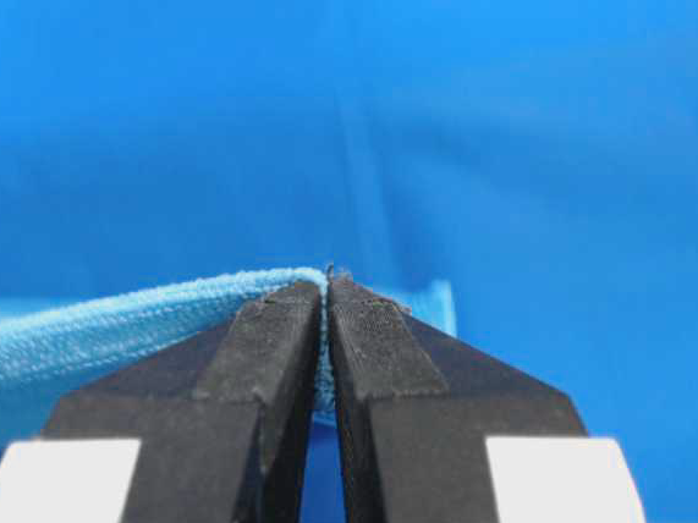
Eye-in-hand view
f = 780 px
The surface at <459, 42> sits 294 mm from the camera.
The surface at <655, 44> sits 289 mm from the camera.
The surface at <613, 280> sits 256 mm from the camera.
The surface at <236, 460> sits 77 mm from the camera.
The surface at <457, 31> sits 296 mm from the camera.
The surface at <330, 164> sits 277 mm from the camera.
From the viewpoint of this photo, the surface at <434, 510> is 72 mm away.
